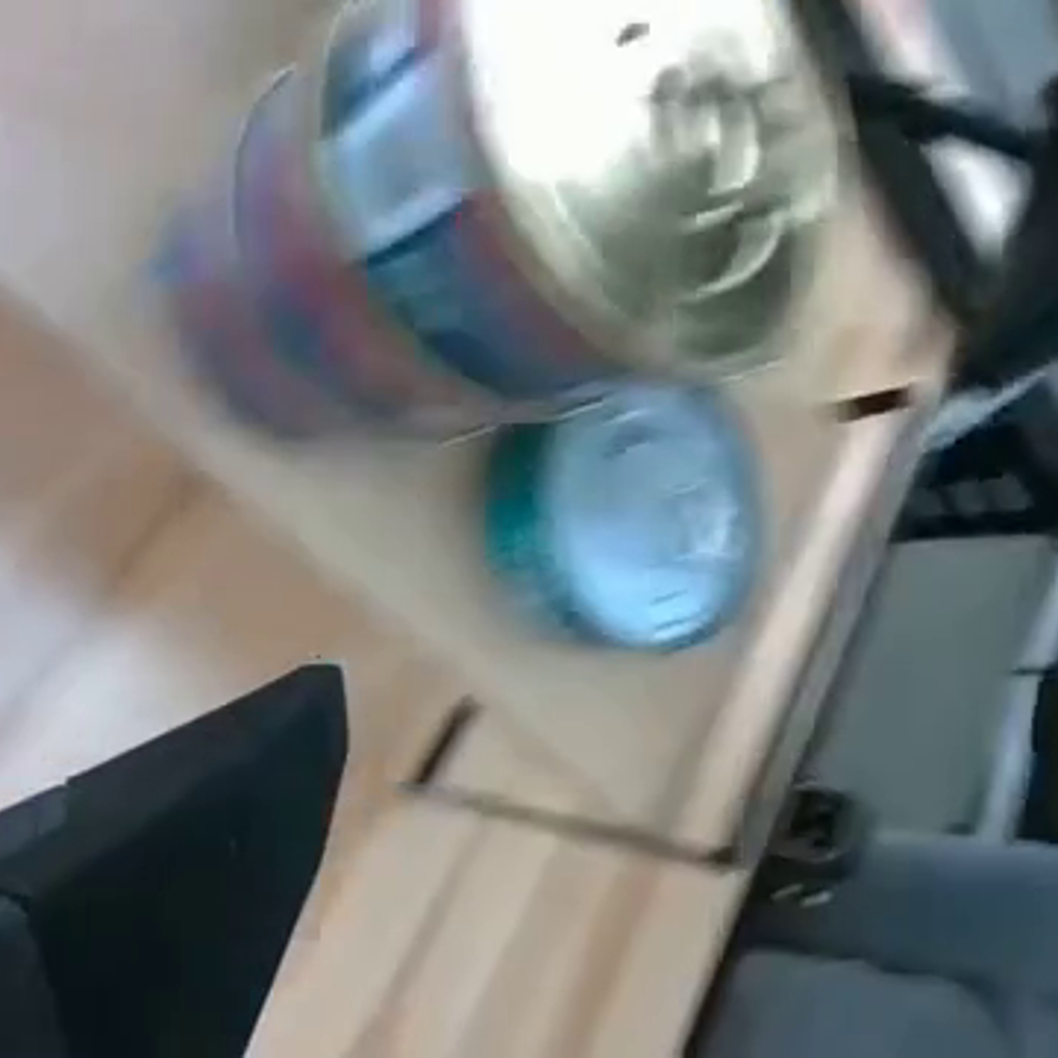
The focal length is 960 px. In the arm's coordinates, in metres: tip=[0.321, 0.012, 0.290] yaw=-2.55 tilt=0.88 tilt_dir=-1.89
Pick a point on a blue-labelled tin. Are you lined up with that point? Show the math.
Blue-labelled tin: pixel (624, 515)
Where the gripper would land, going straight down: (48, 689)
Error right in the image ≈ 0.088 m
Error up in the image ≈ 0.045 m
Image right, in the arm's axes = (cos(yaw), sin(yaw)) = (cos(-2.55), sin(-2.55)) = (-0.830, -0.558)
Image up, in the arm's axes = (-sin(yaw), cos(yaw)) = (0.558, -0.830)
Move = error right * image right + error up * image up = 0.088 * (-0.830, -0.558) + 0.045 * (0.558, -0.830) = (-0.048, -0.086) m
Target = tip + move = (0.321, 0.012) + (-0.048, -0.086) = (0.273, -0.074) m
Distance to move = sqrt((-0.048)^2 + (-0.086)^2) = 0.098 m
Lined up (within 0.02 m)? 0.098 >= 0.02, so no
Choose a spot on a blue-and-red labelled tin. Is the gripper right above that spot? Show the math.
Blue-and-red labelled tin: pixel (345, 342)
Where the gripper would land, going straight down: (48, 689)
Error right in the image ≈ -0.004 m
Error up in the image ≈ 0.063 m
Image right, in the arm's axes = (cos(yaw), sin(yaw)) = (cos(-2.55), sin(-2.55)) = (-0.830, -0.558)
Image up, in the arm's axes = (-sin(yaw), cos(yaw)) = (0.558, -0.830)
Move = error right * image right + error up * image up = -0.004 * (-0.830, -0.558) + 0.063 * (0.558, -0.830) = (0.038, -0.050) m
Target = tip + move = (0.321, 0.012) + (0.038, -0.050) = (0.359, -0.038) m
Distance to move = sqrt(0.038^2 + (-0.050)^2) = 0.063 m
Lined up (within 0.02 m)? 0.063 >= 0.02, so no
